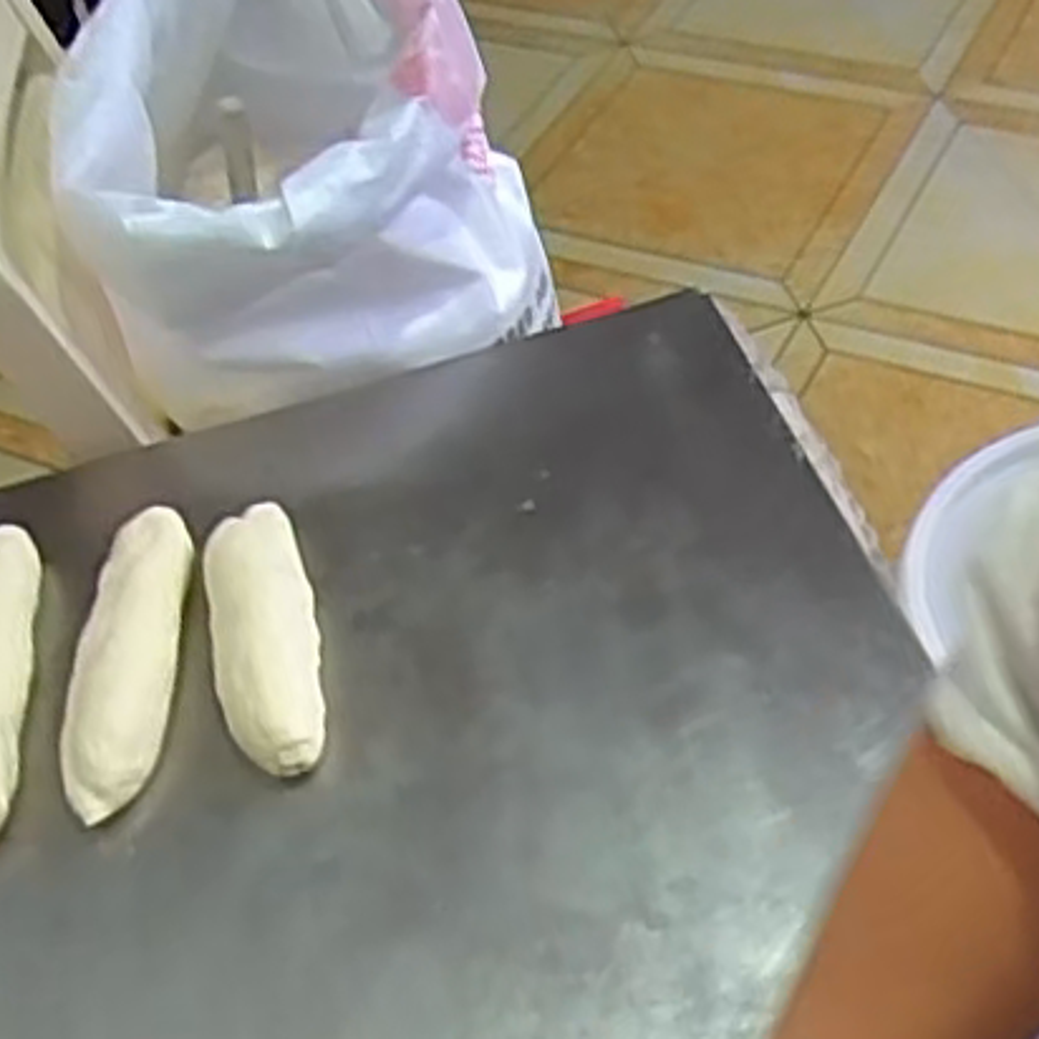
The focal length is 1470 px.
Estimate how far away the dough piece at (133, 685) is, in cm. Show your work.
Opposite edges: (154, 506), (94, 826)
Physical span ~ 14.5 cm
Apparent span = sqrt((154 - 94)**2 + (826 - 506)**2) = 326 px
Distance = focal length * physical span / apparent span = 1470 * 14.5 / 326 = 65.4 cm
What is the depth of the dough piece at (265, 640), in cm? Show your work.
Opposite edges: (252, 504), (281, 778)
Physical span ~ 12.4 cm
Apparent span = sqrt((281 - 252)**2 + (778 - 504)**2) = 276 px
Distance = focal length * physical span / apparent span = 1470 * 12.4 / 276 = 66.0 cm
